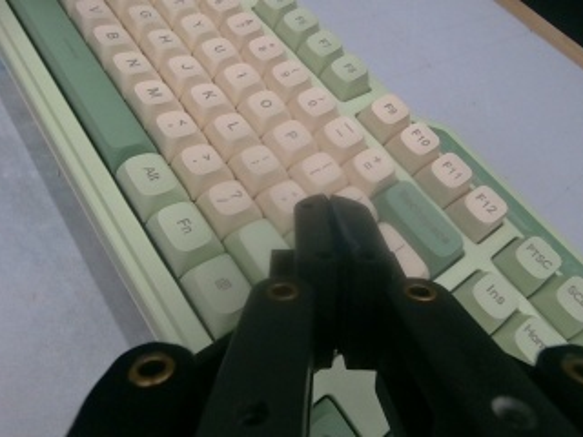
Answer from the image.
Please compute the straight-line distance between pixel (2,48) and pixel (347,159). (in cm) Roughly is fine. -> Somewhere around 15 centimetres.
Now determine: pixel (347,159) or pixel (102,192), which is farther from the camera? -> The more distant is pixel (347,159).
how far apart pixel (68,392) and pixel (261,137)
(in cm) Roughly is fine. -> 11 centimetres
hey which is further back, pixel (299,141) or pixel (68,392) -> Pixel (299,141) is further away.
What's the length of the vector from pixel (102,192) to pixel (306,121) in cm? Roughly is fine. -> Approximately 8 centimetres.
Find the distance between pixel (261,137) and the camera. (in cm) Roughly is fine. -> The camera is 16 centimetres from pixel (261,137).
How far is pixel (306,121) from me, looking through this camera in cm? Roughly is fine. -> It's about 16 centimetres away.
Say the depth of pixel (2,48). (in cm) Roughly is fine. -> It's about 17 centimetres away.
